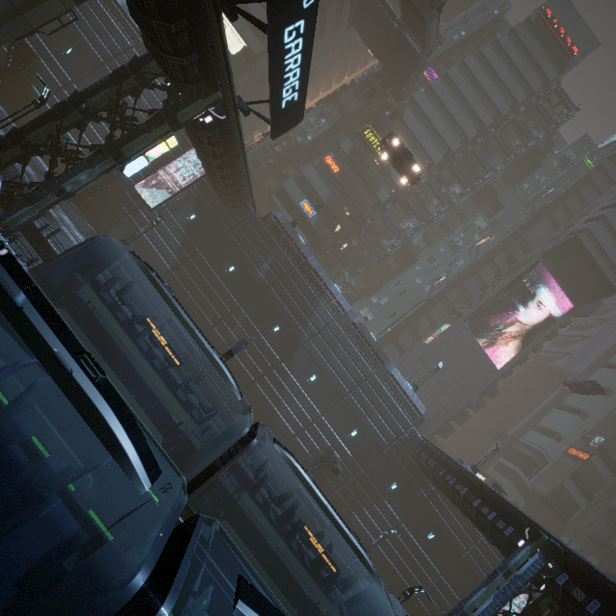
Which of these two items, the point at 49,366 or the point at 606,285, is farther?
the point at 606,285

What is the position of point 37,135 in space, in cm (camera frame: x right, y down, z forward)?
(-1230, -784, 1398)

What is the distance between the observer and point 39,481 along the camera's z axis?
15.6 ft

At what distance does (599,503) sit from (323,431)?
216 ft

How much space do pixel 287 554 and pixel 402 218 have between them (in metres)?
40.7

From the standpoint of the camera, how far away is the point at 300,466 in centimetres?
1097

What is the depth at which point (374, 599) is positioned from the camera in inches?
453

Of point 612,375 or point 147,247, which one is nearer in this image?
point 147,247

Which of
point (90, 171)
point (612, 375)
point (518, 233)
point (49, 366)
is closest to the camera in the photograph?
point (49, 366)

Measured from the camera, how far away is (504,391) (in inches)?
2719

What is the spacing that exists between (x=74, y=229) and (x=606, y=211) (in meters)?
59.4

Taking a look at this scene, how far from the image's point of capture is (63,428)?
919 centimetres

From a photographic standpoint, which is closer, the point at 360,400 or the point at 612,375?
the point at 360,400

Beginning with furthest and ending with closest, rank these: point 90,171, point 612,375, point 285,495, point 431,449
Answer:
1. point 612,375
2. point 431,449
3. point 90,171
4. point 285,495

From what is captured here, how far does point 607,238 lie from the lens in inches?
1582

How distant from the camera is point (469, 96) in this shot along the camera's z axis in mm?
40812

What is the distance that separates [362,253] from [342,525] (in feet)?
119

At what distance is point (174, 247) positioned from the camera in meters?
26.7

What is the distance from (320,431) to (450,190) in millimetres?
36888

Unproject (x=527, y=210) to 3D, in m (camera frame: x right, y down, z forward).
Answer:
(31.55, -14.02, 44.19)

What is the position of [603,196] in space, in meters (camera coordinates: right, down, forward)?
(44.53, -16.73, 46.34)

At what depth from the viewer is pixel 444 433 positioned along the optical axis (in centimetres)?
4288

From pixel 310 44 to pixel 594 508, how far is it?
84058 millimetres
